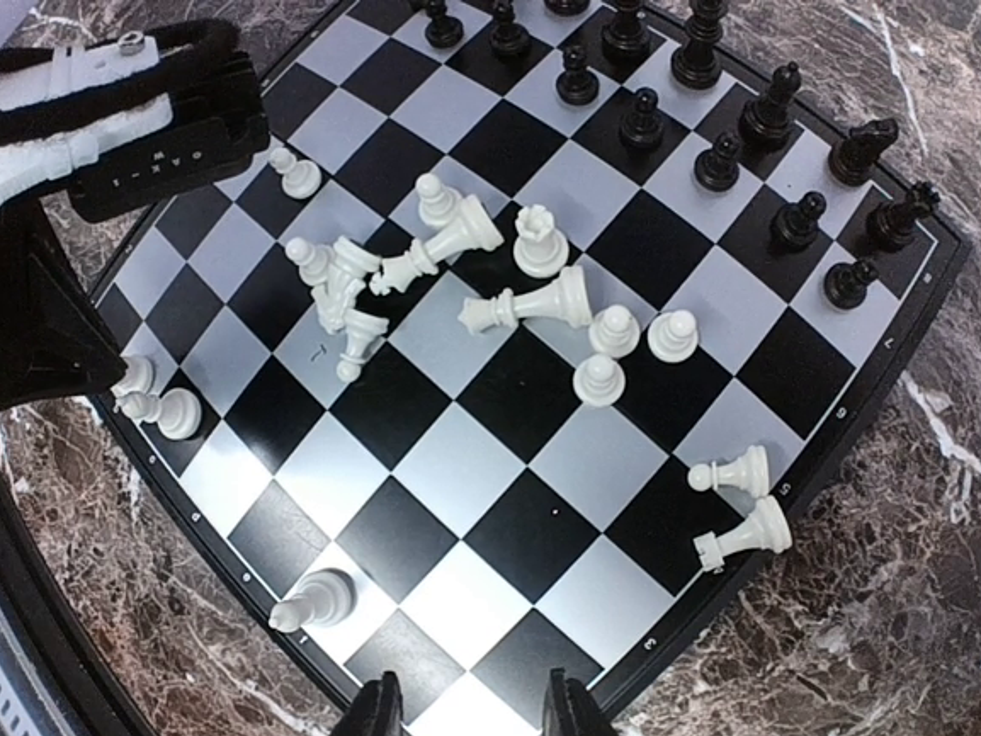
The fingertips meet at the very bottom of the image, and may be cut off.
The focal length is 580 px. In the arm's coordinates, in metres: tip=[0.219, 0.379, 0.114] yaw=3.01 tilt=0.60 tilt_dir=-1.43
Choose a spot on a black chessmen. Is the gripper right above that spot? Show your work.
Black chessmen: at (854, 153)
Spot straight below the gripper: (522, 606)
Error right in the image ≈ 0.120 m
Error up in the image ≈ 0.144 m
Image right, in the arm's axes = (cos(yaw), sin(yaw)) = (cos(3.01), sin(3.01)) = (-0.991, 0.131)
Image up, in the arm's axes = (-sin(yaw), cos(yaw)) = (-0.131, -0.991)
Move = error right * image right + error up * image up = 0.120 * (-0.991, 0.131) + 0.144 * (-0.131, -0.991) = (-0.138, -0.127) m
Target = tip + move = (0.219, 0.379) + (-0.138, -0.127) = (0.081, 0.252) m
Distance to move = sqrt((-0.138)^2 + (-0.127)^2) = 0.188 m
Lined up (within 0.02 m)? 0.188 >= 0.02, so no
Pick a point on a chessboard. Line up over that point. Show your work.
Chessboard: at (510, 526)
Spot straight below the gripper: (522, 606)
Error right in the image ≈ -0.003 m
Error up in the image ≈ 0.026 m
Image right, in the arm's axes = (cos(yaw), sin(yaw)) = (cos(3.01), sin(3.01)) = (-0.991, 0.131)
Image up, in the arm's axes = (-sin(yaw), cos(yaw)) = (-0.131, -0.991)
Move = error right * image right + error up * image up = -0.003 * (-0.991, 0.131) + 0.026 * (-0.131, -0.991) = (0.000, -0.026) m
Target = tip + move = (0.219, 0.379) + (0.000, -0.026) = (0.219, 0.353) m
Distance to move = sqrt(0.000^2 + (-0.026)^2) = 0.026 m
Lined up already (within 0.02 m)? 0.026 >= 0.02, so no
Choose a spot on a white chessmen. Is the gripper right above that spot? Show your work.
White chessmen: at (764, 531)
Spot straight below the gripper: (522, 606)
Error right in the image ≈ 0.073 m
Error up in the image ≈ 0.023 m
Image right, in the arm's axes = (cos(yaw), sin(yaw)) = (cos(3.01), sin(3.01)) = (-0.991, 0.131)
Image up, in the arm's axes = (-sin(yaw), cos(yaw)) = (-0.131, -0.991)
Move = error right * image right + error up * image up = 0.073 * (-0.991, 0.131) + 0.023 * (-0.131, -0.991) = (-0.075, -0.013) m
Target = tip + move = (0.219, 0.379) + (-0.075, -0.013) = (0.144, 0.366) m
Distance to move = sqrt((-0.075)^2 + (-0.013)^2) = 0.076 m
Lined up (within 0.02 m)? 0.076 >= 0.02, so no
